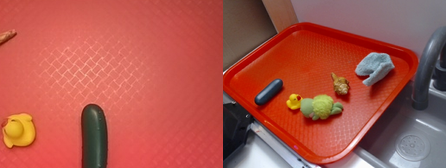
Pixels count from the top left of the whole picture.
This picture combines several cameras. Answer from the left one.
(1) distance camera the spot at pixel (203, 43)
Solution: It's 32.2 cm away.
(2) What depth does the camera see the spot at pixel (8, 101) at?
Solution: Looks like 28.5 cm.
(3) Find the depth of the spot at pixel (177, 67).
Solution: Looks like 31.3 cm.
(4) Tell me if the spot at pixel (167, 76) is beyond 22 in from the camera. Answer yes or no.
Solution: No.
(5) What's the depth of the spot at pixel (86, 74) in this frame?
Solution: It's about 30.0 cm away.
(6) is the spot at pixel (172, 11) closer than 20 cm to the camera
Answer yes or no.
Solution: No.
